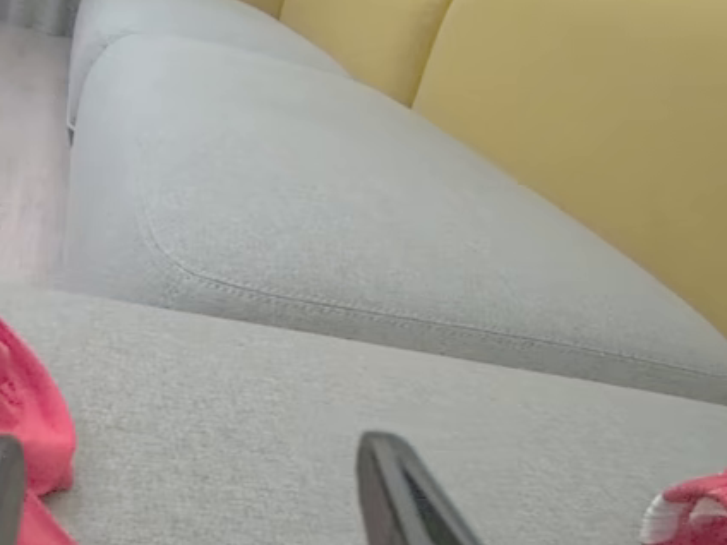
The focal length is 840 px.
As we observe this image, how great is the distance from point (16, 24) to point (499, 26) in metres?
2.515

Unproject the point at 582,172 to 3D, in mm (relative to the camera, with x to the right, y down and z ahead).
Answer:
(267, -120, 1156)

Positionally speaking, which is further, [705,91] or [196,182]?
[705,91]

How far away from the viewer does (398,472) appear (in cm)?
9.7

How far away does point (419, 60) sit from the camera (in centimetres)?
174.7

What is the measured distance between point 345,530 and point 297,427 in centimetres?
6.3

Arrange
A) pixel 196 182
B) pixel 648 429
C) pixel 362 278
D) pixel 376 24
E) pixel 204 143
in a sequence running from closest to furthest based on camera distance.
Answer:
1. pixel 648 429
2. pixel 362 278
3. pixel 196 182
4. pixel 204 143
5. pixel 376 24

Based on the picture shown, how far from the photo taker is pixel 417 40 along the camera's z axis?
5.738 ft

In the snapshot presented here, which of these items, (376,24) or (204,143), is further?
(376,24)

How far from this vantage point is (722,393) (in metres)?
0.747

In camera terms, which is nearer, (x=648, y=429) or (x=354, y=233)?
(x=648, y=429)

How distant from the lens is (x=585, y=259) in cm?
83.0

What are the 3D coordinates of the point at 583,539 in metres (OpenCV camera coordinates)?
(0.078, 0.096, 0.308)

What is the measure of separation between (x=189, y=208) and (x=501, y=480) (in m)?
0.407

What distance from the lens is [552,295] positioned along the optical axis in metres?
0.712

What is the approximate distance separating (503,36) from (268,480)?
1271 millimetres

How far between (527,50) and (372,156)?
559 millimetres

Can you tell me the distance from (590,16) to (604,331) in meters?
0.671

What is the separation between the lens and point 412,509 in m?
0.090

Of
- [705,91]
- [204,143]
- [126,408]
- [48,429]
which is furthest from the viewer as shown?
[705,91]

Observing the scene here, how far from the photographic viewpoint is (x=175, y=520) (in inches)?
9.53

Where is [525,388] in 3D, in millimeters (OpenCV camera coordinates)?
(81, 60, 444)

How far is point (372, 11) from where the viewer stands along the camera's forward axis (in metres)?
1.967
